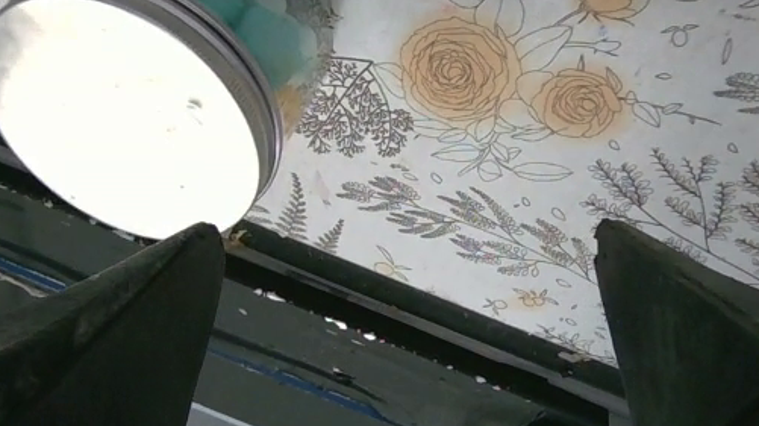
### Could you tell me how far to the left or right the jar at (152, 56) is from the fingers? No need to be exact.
63 mm to the left, approximately.

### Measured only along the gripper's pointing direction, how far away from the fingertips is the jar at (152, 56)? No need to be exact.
That'd be 40 mm.

